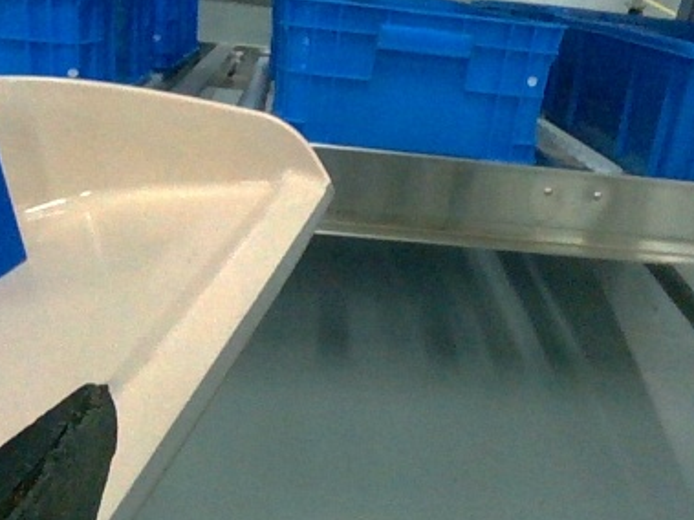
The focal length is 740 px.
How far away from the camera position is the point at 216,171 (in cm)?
32.8

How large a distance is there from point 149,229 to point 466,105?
1.911 ft

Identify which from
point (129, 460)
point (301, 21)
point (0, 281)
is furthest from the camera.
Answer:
point (301, 21)

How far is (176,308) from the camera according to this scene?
9.82 inches

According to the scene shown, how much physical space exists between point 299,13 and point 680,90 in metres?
0.413

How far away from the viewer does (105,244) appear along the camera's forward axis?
0.294 meters

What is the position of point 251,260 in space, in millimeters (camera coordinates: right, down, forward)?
(-34, 0, 261)

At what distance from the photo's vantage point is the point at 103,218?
311 mm

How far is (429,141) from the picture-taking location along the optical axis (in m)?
0.837

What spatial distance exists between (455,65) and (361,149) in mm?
150

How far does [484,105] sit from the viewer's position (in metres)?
0.825

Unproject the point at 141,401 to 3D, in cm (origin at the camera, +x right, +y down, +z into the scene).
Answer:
(-5.5, 3.8, 19.7)

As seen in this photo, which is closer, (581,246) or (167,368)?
(167,368)

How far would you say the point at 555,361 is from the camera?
105.9cm

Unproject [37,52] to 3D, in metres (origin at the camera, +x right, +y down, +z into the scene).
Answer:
(-0.334, -0.225, 0.788)

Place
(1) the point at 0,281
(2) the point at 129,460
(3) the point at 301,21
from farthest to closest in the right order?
(3) the point at 301,21, (1) the point at 0,281, (2) the point at 129,460

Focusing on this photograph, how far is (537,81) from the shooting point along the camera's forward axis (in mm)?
809

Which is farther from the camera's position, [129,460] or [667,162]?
[667,162]

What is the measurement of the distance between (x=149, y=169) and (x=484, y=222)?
0.525 m

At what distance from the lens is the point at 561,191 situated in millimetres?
788

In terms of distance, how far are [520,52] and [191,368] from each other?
685 mm

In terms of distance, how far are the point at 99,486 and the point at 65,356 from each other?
0.521ft

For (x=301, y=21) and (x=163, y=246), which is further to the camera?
(x=301, y=21)
